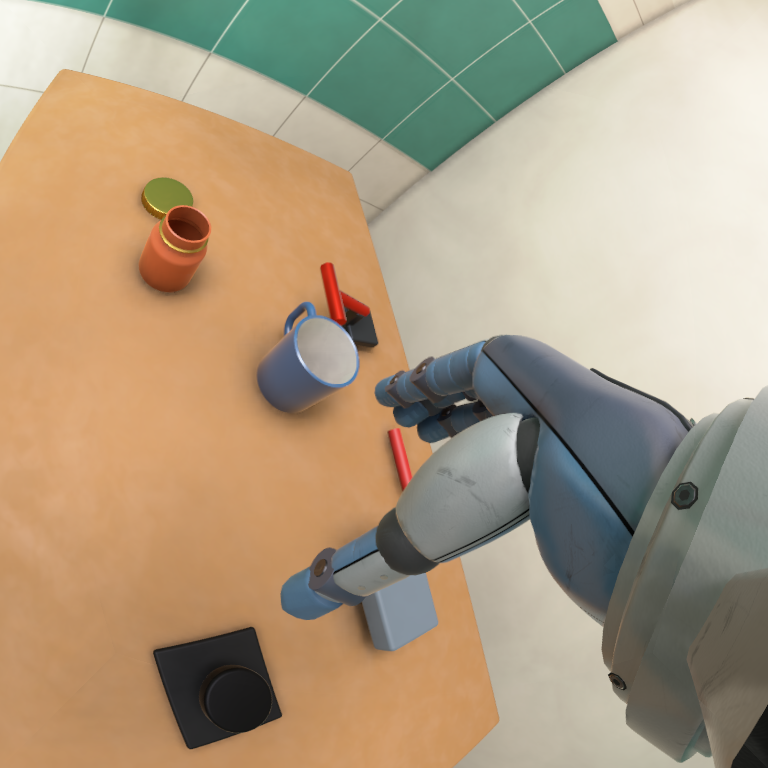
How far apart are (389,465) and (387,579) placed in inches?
18.89

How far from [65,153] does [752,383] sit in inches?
51.21

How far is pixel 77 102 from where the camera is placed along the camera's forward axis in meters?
0.379

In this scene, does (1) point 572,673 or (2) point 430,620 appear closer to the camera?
(2) point 430,620

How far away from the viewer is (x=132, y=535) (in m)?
0.297

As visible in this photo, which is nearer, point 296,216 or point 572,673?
point 296,216

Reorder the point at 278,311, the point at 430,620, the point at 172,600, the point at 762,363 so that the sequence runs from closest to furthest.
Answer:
the point at 172,600 → the point at 430,620 → the point at 278,311 → the point at 762,363

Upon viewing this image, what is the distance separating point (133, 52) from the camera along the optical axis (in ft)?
1.898

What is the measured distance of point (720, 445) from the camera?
0.040 metres

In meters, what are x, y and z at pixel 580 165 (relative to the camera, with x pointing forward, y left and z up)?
(0.898, -0.548, 0.609)

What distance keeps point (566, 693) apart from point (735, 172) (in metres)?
1.449

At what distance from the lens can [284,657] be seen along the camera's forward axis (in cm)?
34.3

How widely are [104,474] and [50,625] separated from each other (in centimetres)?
15.4

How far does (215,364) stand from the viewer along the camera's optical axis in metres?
0.435

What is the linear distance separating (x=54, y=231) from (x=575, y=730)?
5.188 ft

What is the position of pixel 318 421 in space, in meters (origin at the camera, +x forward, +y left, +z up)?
(0.512, 0.085, -0.049)

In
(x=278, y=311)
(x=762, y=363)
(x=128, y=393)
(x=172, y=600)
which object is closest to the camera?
(x=172, y=600)

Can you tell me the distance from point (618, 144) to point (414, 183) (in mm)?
739

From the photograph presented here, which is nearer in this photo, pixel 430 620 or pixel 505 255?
pixel 430 620

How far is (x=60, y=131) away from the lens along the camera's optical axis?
0.351 metres

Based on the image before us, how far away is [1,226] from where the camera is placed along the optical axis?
0.273 meters

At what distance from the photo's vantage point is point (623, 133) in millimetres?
799

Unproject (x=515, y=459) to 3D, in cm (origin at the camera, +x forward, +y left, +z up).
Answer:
(7.5, -2.6, -1.5)
